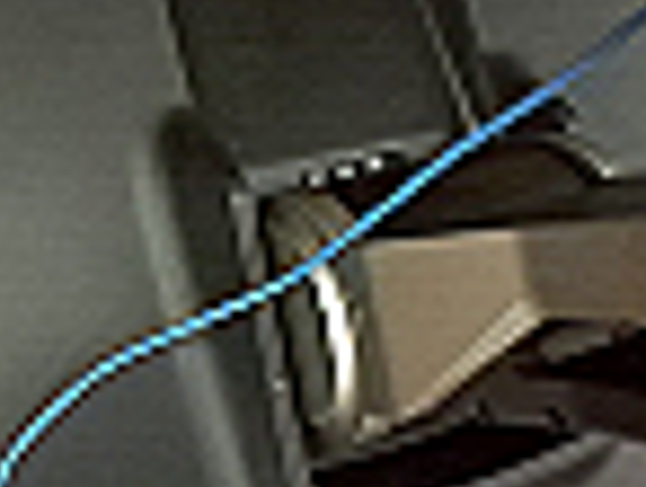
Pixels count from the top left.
Q1. In this picture, how far from the camera is pixel [75, 429]? A rough figure will do. Tell me briefly.
A1. I'd estimate 0.37 metres.

Q2. need distance pixel [75, 429] to pixel [296, 137]
A rough figure will do. Tell me briefly.
A2. roughly 0.21 metres

Q3. How much farther from the viewer is pixel [75, 456] than pixel [570, 261]? A rough figure will do. Tell me briefly.
A3. The gap is 0.11 metres.

Q4. What's the camera depth reading for pixel [92, 30]? A rough figure will do. Tell me briefly.
A4. The camera is 0.40 metres from pixel [92, 30].

Q5. From this vantage point, how far off is pixel [296, 137]? A rough figure will do. Tell me briefly.
A5. 0.47 metres from the camera.

Q6. Pixel [22, 154] is how far from the camera? A rough figure will do. Tell me briefly.
A6. Depth: 0.38 metres.

